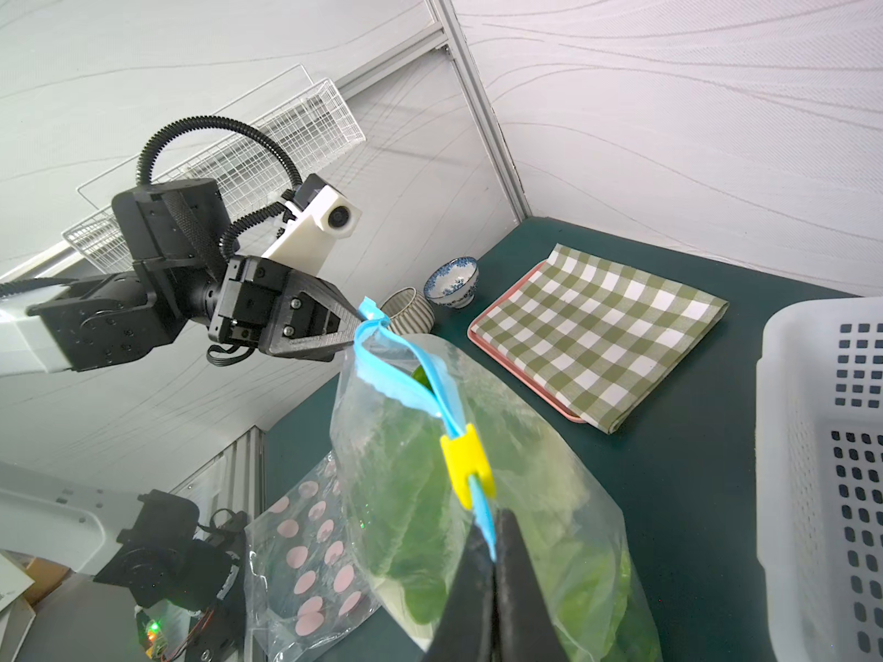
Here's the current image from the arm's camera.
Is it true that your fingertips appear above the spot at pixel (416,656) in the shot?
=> yes
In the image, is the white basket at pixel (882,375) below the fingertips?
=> no
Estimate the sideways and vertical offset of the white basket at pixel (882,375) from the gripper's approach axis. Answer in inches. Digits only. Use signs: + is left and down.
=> (-12.5, 3.2)
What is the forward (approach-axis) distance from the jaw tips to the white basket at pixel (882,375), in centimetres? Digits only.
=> 19.0
